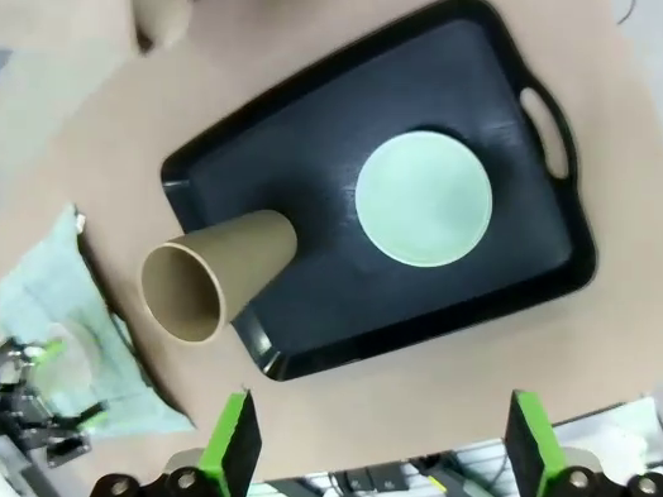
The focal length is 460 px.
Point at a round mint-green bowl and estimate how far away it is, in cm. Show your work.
Pixel: (421, 199)
Opposite edges: (375, 150), (472, 247)
Apparent span = √((472 − 375)² + (247 − 150)²) = 137 px
Real span ≈ 11.3 cm
Depth = focal length × real span ÷ apparent span = 460 × 11.3 ÷ 137 = 37.9 cm
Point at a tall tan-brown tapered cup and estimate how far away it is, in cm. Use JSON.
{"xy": [220, 275], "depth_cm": 32.4}
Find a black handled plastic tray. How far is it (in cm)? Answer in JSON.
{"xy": [347, 123], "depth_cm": 42.2}
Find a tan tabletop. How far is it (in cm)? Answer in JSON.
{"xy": [81, 123], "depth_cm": 49.9}
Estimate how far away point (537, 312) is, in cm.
44.2
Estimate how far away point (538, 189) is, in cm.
39.9
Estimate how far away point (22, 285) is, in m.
0.611
